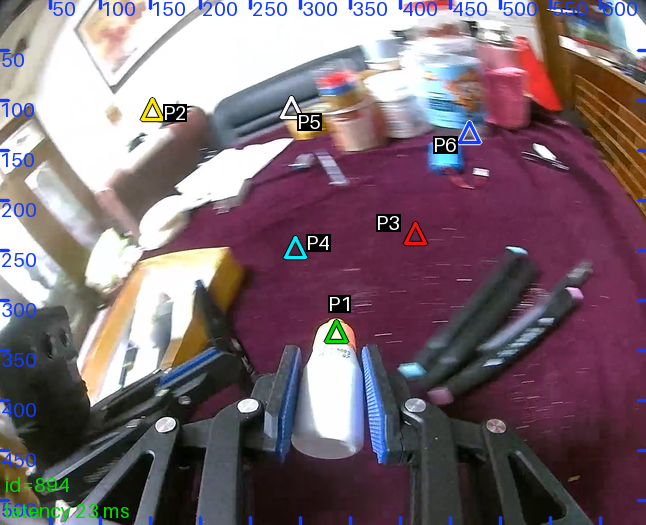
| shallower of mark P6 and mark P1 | Mark P1. |
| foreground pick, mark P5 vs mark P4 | Mark P4. |
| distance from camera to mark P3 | 275 mm. |
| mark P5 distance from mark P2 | 1287 mm. |
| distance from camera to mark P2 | 1659 mm. |
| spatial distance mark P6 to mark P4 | 310 mm. |
